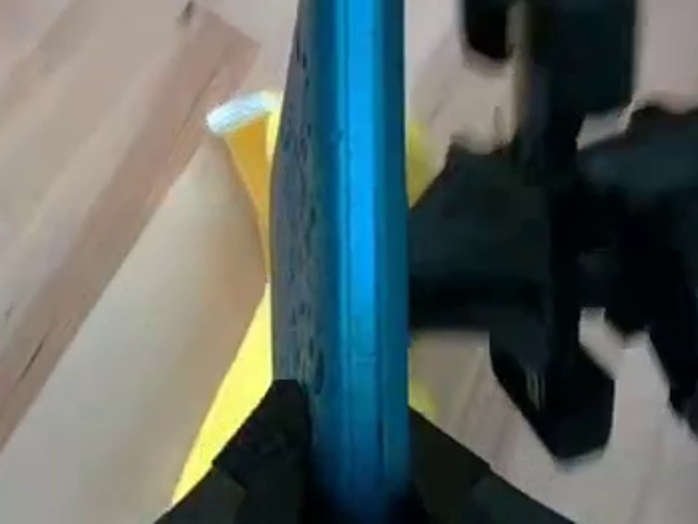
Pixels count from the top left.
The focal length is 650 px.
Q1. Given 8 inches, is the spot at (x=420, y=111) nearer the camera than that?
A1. no

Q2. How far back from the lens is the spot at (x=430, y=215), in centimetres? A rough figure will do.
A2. 22 centimetres

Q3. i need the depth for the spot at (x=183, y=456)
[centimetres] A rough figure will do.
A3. 30 centimetres

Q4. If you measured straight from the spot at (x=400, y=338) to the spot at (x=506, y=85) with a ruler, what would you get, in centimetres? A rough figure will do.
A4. 43 centimetres

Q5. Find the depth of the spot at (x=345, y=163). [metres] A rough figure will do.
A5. 0.07 metres

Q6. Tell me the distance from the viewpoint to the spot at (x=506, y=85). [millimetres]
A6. 469 millimetres

